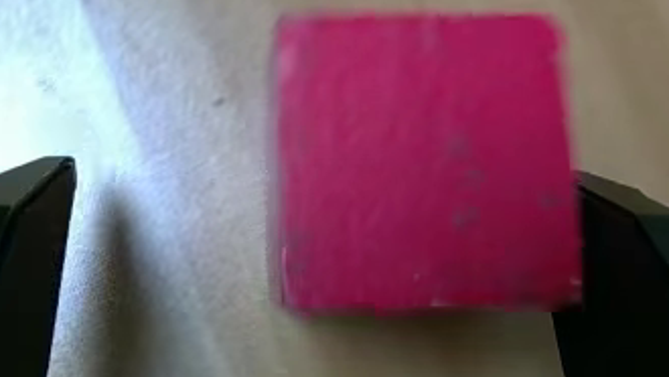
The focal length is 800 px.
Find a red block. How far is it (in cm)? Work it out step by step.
Position in the image: (428, 195)
Opposite edges: (279, 164), (571, 161)
Apparent span = √((571 − 279)² + (164 − 161)²) = 292 px
Physical span ≈ 4.0 cm
Depth = focal length × physical span ÷ apparent span = 800 × 4.0 ÷ 292 = 11.0 cm
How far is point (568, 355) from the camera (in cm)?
11.3
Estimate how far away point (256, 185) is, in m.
0.14
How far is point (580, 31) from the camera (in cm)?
14.2
